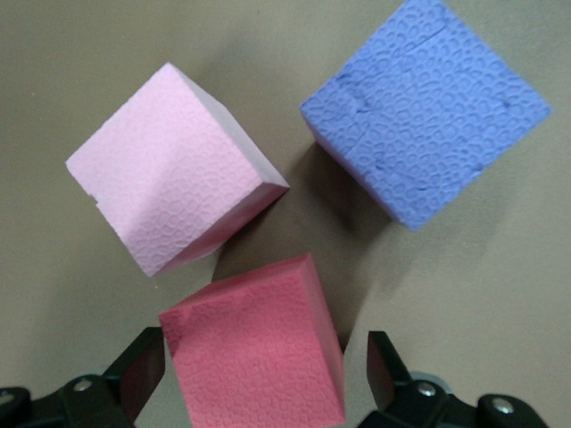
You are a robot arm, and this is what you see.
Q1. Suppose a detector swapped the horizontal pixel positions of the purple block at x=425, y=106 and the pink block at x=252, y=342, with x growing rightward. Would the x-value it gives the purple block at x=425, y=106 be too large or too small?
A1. too small

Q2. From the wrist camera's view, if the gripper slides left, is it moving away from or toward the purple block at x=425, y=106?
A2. away from

